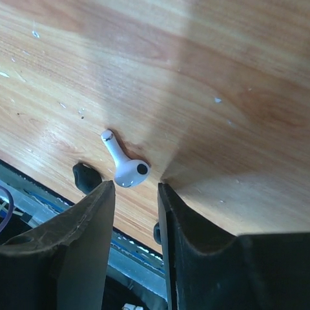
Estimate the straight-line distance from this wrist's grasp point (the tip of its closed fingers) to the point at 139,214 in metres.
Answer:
0.076

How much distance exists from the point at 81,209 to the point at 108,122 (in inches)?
1.63

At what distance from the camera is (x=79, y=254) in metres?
0.079

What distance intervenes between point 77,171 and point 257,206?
4.79 inches

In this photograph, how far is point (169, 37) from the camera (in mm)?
70

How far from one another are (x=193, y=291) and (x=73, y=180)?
0.197m

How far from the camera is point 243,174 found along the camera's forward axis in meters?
0.103

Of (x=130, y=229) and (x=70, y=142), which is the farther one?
(x=130, y=229)

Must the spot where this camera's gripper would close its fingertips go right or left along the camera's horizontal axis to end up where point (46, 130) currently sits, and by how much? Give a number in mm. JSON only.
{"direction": "left", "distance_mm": 59}

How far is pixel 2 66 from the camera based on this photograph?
0.132 meters

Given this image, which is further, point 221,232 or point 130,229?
point 130,229

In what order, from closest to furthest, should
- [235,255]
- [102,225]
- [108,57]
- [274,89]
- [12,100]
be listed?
1. [235,255]
2. [274,89]
3. [108,57]
4. [102,225]
5. [12,100]

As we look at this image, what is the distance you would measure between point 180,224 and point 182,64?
0.154ft

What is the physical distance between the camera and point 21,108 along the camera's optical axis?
16.4 cm

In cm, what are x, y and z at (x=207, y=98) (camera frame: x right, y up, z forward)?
(1.5, 1.6, 8.1)

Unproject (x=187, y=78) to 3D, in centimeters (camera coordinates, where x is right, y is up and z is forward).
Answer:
(0.9, 2.2, 7.9)

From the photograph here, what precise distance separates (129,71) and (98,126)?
1.92 inches

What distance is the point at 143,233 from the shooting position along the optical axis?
0.880ft

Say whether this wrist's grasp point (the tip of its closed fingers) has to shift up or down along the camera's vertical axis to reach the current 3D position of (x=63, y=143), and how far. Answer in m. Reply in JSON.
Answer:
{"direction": "up", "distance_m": 0.024}

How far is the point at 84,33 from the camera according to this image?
8.5 centimetres

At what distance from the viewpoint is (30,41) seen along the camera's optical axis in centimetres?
10.4

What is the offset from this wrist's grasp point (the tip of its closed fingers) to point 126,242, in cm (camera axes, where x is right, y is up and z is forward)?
(-2.9, -9.8, 21.5)

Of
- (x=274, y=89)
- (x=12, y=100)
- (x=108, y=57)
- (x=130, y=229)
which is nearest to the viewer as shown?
(x=274, y=89)

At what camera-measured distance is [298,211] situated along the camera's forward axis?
0.104 m

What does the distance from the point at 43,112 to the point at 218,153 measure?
0.102 metres

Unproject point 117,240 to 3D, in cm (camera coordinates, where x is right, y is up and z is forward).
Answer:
(-5.3, -11.9, 38.6)
